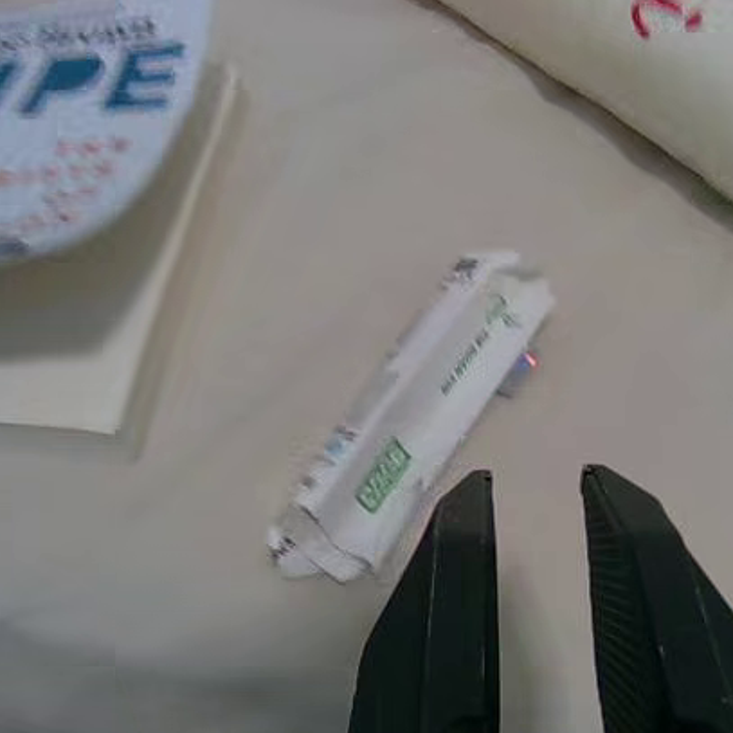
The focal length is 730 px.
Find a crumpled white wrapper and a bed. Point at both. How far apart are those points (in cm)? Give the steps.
Crumpled white wrapper: at (411, 420), depth ≈ 22.2 cm
Bed: at (732, 443), depth ≈ 25.3 cm
Difference in the image plane ≈ 10.9 cm
Depth difference = 25.3 − 22.2 = 3.1 cm
Straight-line distance = √(difference in the image plane² + depth difference²) = √(10.9² + 3.1²) = 11.3 cm
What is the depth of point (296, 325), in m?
0.249
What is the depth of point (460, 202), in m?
0.301
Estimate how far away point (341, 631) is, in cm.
19.5
